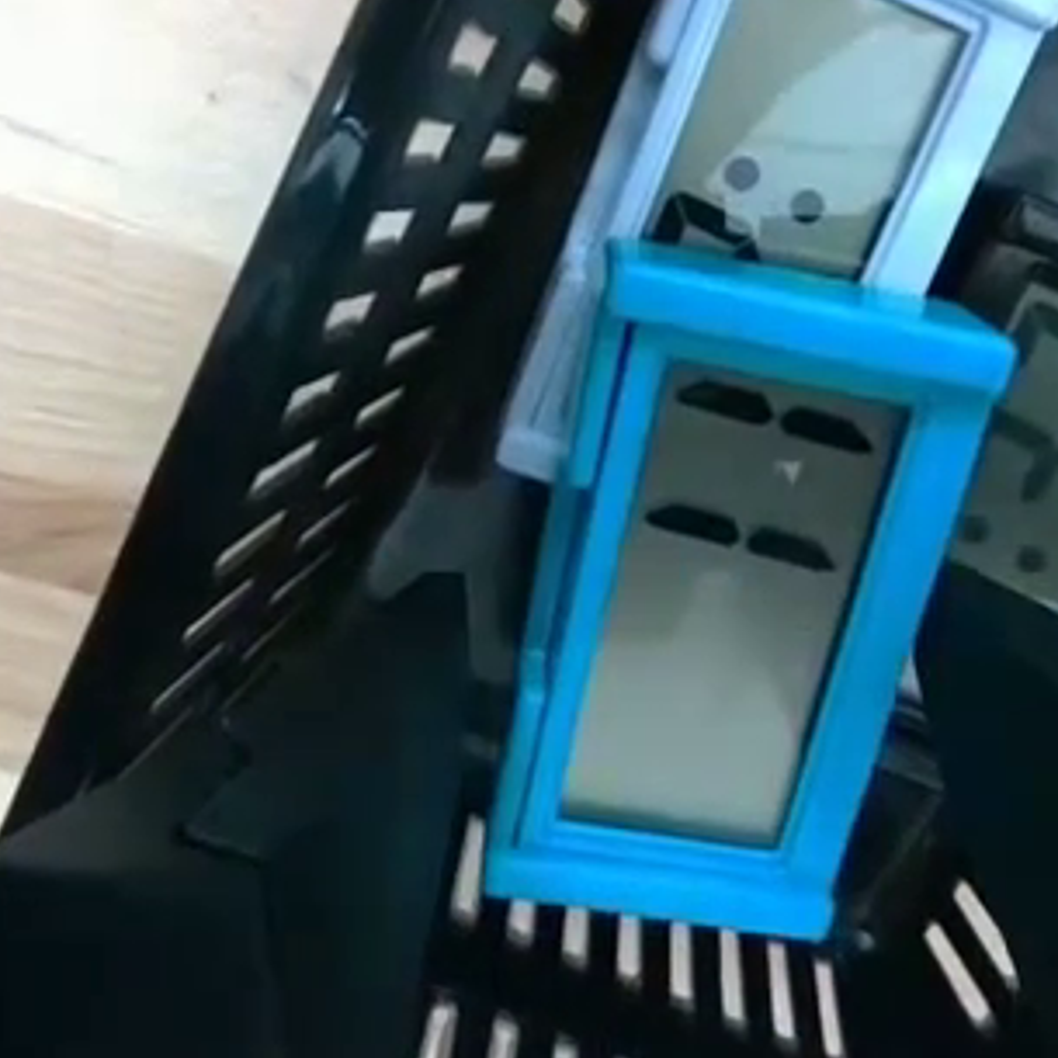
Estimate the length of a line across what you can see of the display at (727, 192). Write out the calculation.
True size ≈ 3.3 cm
Endpoints: (606, 137), (924, 284)
Apparent size = √((924 - 606)² + (284 - 137)²) = 350 px
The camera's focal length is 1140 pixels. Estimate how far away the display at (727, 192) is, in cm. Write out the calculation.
Distance = focal length × true size / apparent size = 1140 × 3.3 / 350 = 10.7 cm
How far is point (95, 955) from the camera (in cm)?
4.4
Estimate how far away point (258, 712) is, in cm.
7.6
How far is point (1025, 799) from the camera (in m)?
0.087
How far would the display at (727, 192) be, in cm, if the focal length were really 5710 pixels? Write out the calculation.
Distance = focal length × true size / apparent size = 5710 × 3.3 / 350 = 53.8 cm
